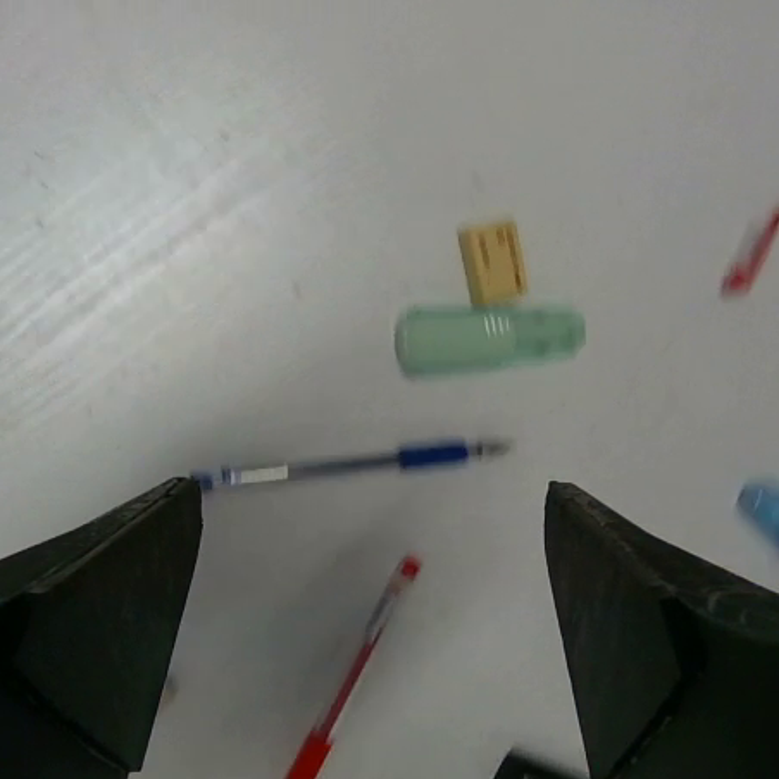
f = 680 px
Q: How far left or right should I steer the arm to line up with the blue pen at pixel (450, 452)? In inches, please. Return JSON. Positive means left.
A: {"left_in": -1.1}
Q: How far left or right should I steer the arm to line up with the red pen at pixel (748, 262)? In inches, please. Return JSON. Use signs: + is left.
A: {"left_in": -7.0}
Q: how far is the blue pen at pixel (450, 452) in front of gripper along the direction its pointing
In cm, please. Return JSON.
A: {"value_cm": 9.0}
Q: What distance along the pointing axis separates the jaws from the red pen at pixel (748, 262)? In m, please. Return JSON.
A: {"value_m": 0.189}
